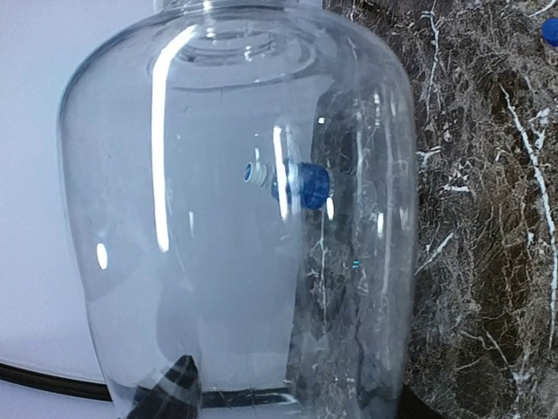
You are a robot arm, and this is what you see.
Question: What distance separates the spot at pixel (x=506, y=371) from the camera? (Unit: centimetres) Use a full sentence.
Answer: Along the camera's viewing axis, the spot at pixel (x=506, y=371) is 20 cm out.

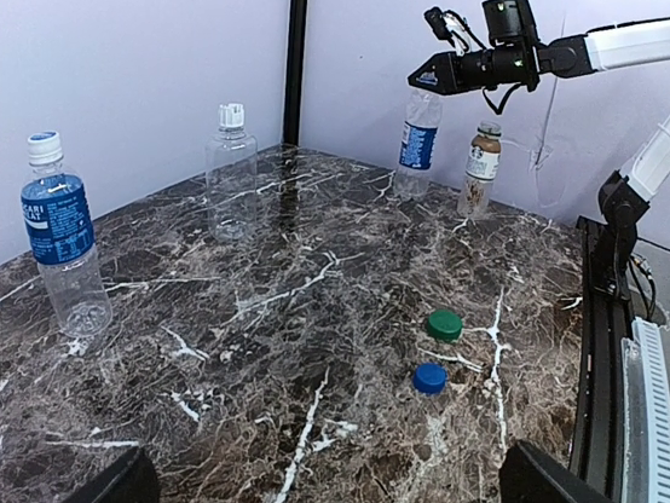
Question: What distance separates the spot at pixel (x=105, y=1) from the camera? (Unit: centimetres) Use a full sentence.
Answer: Along the camera's viewing axis, the spot at pixel (x=105, y=1) is 49 cm out.

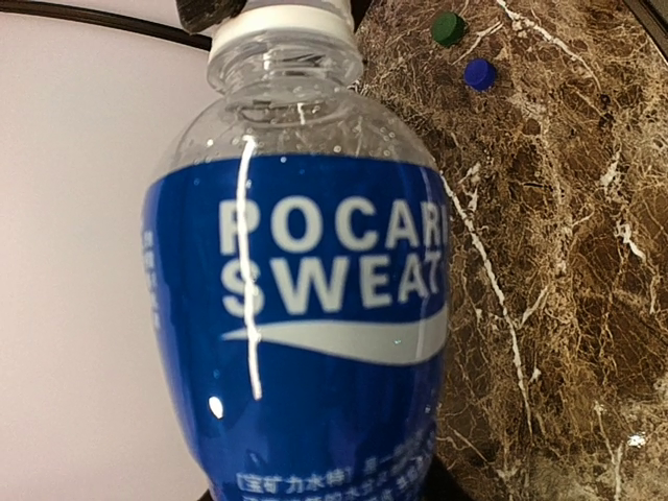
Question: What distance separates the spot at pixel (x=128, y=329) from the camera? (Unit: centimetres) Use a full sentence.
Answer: Along the camera's viewing axis, the spot at pixel (x=128, y=329) is 57 cm out.

